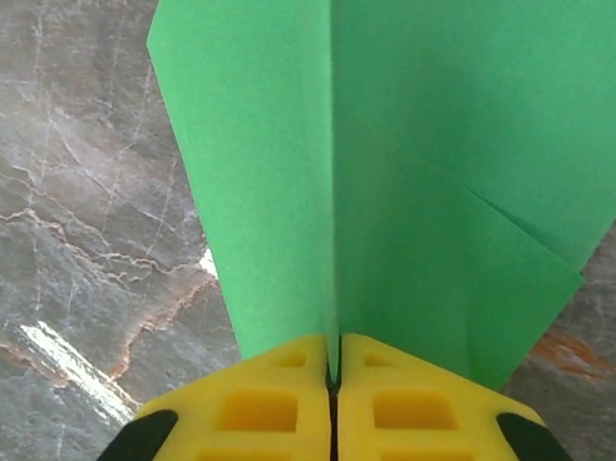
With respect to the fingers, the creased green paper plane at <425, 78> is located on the right.
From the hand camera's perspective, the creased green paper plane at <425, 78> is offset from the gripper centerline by 2 inches up.
